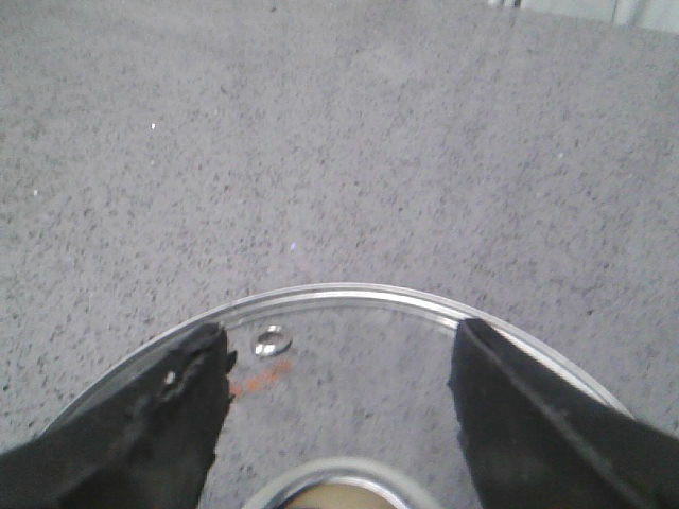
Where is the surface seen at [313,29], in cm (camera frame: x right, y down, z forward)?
(-2.4, -18.6, 47.8)

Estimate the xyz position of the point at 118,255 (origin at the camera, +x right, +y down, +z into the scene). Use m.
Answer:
(-0.116, 0.011, 0.275)

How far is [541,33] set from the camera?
0.464 meters

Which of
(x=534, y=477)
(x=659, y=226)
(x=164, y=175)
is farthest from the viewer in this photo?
(x=164, y=175)

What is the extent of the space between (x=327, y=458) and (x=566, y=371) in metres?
0.108

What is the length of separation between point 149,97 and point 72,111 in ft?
0.174

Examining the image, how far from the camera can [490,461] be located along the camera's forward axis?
0.094 m

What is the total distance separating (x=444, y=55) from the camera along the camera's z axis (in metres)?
0.437

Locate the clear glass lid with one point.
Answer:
[350, 301]

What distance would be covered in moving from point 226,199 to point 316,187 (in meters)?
0.054

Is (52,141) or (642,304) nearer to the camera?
(642,304)

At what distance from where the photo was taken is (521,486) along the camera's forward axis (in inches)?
3.19

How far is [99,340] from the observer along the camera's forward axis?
0.782 ft

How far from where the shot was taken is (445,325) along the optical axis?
24.1 cm

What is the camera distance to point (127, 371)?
0.738ft

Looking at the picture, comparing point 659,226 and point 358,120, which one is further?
point 358,120

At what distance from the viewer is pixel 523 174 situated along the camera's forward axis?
32.3 cm

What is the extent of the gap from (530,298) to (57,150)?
0.302 metres
